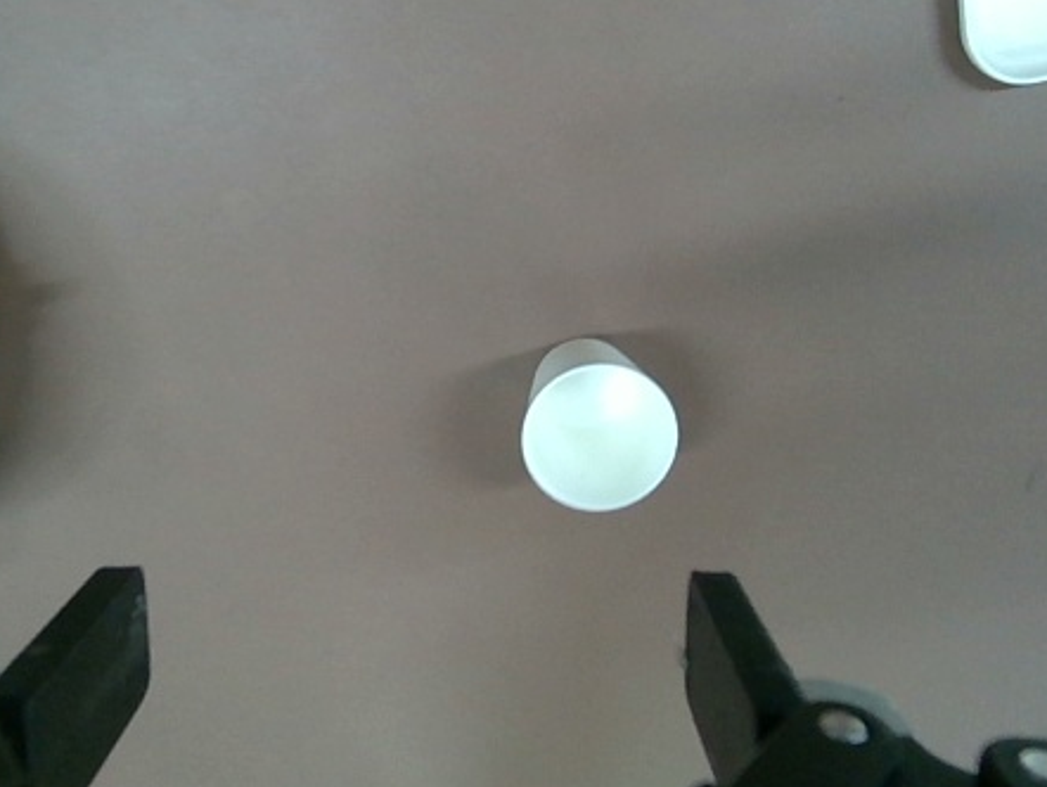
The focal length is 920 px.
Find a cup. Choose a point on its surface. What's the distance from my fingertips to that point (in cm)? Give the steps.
Where the fingertips would meet: at (416, 620), depth: about 16.4 cm
Cup: at (600, 423), depth: about 45.1 cm
Forward = object depth - fingertip depth = 45.1 - 16.4 = 28.7 cm
Right of the fingertips: about 7.2 cm
Down from the fingertips: about 1.1 cm
Distance = sqrt(forward^2 + right^2 + down^2) = sqrt(28.7^2 + 7.2^2 + 1.1^2) = 29.6 cm
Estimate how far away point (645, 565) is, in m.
0.559
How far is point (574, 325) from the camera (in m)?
0.529
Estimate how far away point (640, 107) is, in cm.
50.1
